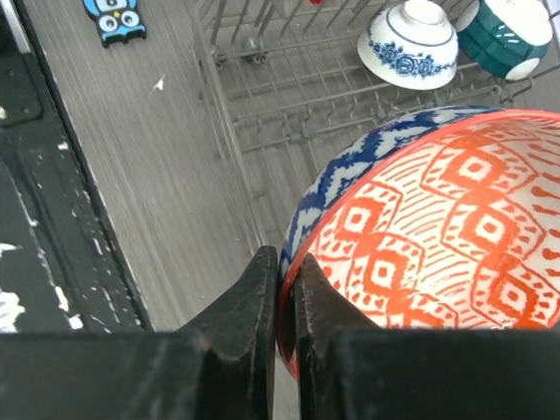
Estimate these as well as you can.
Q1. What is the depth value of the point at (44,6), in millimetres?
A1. around 453 mm

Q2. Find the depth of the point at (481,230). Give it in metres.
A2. around 0.162 m

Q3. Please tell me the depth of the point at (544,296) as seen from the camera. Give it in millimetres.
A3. around 157 mm

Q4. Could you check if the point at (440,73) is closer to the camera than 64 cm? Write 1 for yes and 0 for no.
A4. 1

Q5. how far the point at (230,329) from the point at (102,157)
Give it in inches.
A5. around 16.7 in

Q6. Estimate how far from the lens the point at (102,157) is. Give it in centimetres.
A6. around 45.7 cm

